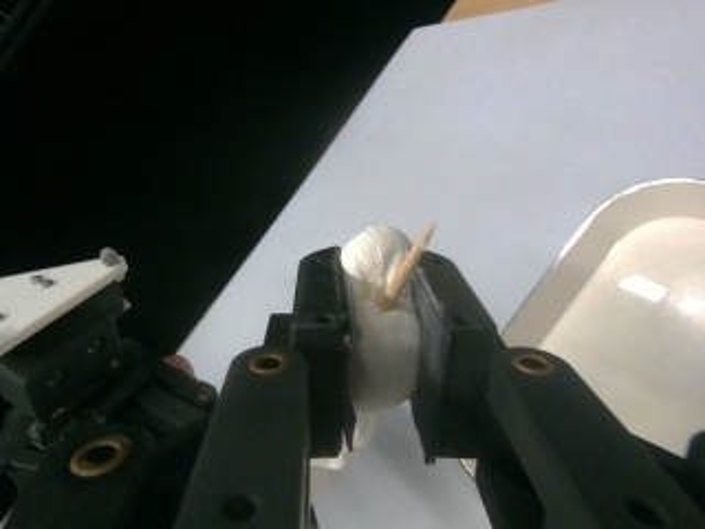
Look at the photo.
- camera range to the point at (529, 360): 0.074 m
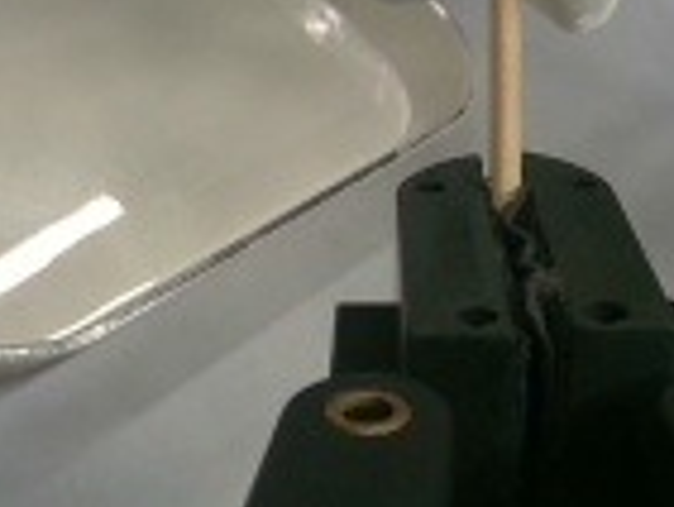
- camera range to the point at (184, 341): 0.185 m
